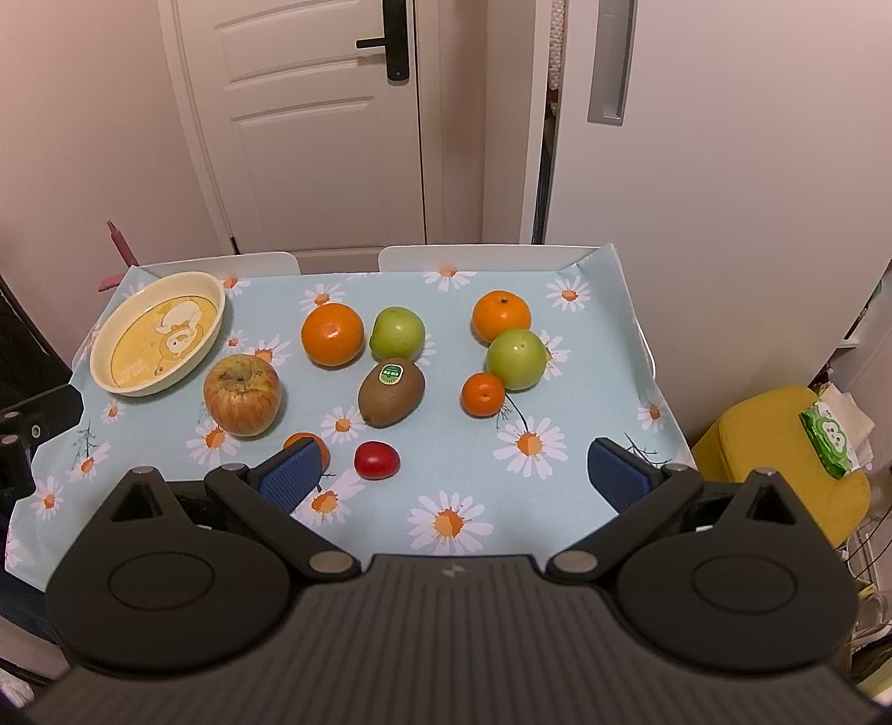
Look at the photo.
2 centimeters of clearance, enough for the tomato located at [376, 462]? Write 1 for yes and 0 for no.
Answer: 0
Measured side to side, is the kiwi located at [391, 391] larger than 8 centimeters? Write 1 for yes and 0 for no.
Answer: 0
